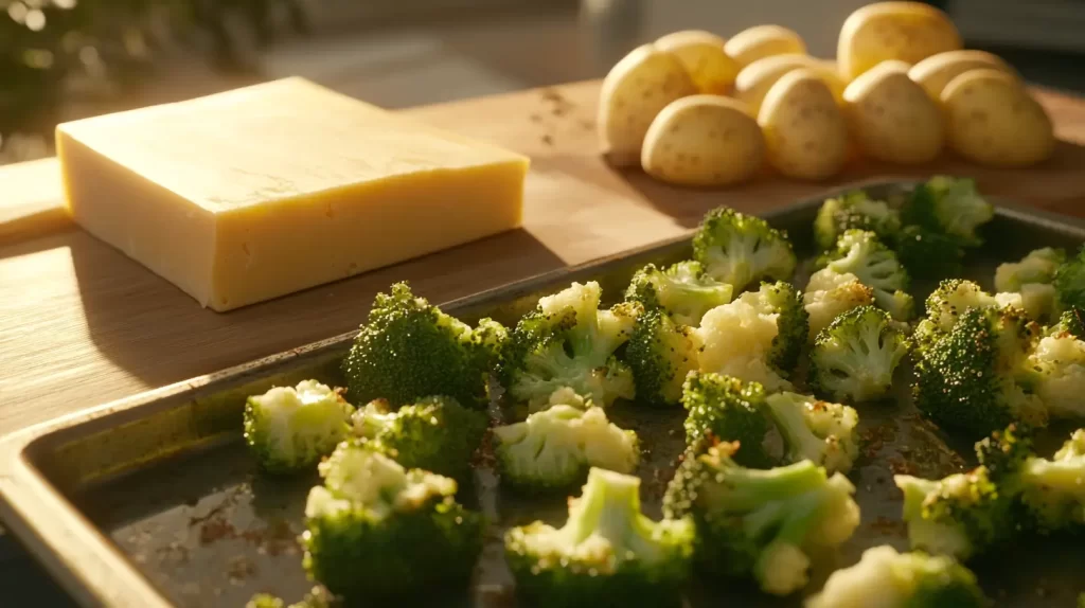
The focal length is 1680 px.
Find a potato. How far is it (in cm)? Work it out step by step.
Position in the image: (637, 100)
Edges: (605, 154), (665, 52)
Size in the image = sqrt((665 - 605)**2 + (154 - 52)**2) = 118 px
Real size ~ 5.6 cm
Depth = focal length * real size / size in the image = 1680 * 5.6 / 118 = 79.7 cm
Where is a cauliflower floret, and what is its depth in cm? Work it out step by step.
Position in the image: (740, 341)
Edges: (718, 306), (769, 389)
Size in the image = sqrt((769 - 718)**2 + (389 - 306)**2) = 97 px
Real size ~ 3.2 cm
Depth = focal length * real size / size in the image = 1680 * 3.2 / 97 = 55.4 cm
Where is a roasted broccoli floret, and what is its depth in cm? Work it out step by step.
Position in the image: (761, 515)
Edges: (665, 498), (852, 532)
Size in the image = sqrt((852 - 665)**2 + (532 - 498)**2) = 190 px
Real size ~ 5.3 cm
Depth = focal length * real size / size in the image = 1680 * 5.3 / 190 = 46.9 cm
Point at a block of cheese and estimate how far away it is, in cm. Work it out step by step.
Position in the image: (281, 189)
Edges: (66, 185), (522, 192)
Size in the image = sqrt((522 - 66)**2 + (192 - 185)**2) = 456 px
Real size ~ 18.6 cm
Depth = focal length * real size / size in the image = 1680 * 18.6 / 456 = 68.5 cm
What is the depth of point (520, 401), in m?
0.553
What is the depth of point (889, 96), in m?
0.783
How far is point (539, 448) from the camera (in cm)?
50.9
